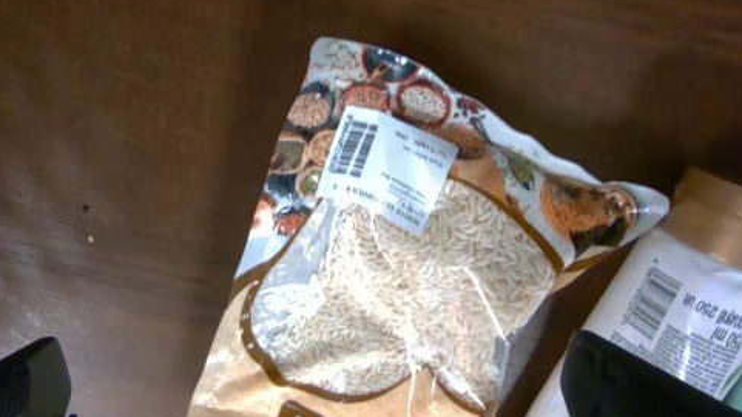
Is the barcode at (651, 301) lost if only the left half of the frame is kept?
Yes

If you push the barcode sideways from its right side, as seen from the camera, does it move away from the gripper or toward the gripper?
Toward the gripper

